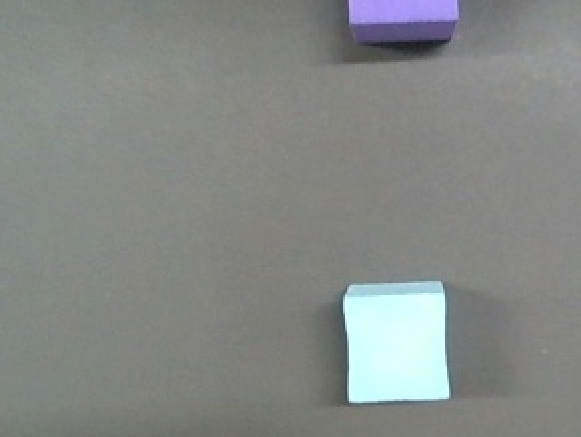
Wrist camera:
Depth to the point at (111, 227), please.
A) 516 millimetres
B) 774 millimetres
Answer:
A
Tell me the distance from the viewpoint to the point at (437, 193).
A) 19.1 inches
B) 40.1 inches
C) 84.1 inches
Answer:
A
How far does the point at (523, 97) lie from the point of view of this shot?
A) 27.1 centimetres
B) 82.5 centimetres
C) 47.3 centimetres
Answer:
C
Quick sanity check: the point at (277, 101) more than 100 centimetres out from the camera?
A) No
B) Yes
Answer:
A
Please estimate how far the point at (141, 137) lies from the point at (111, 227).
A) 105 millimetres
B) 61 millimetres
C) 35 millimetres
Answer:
B
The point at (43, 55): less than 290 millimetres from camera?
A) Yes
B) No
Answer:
B
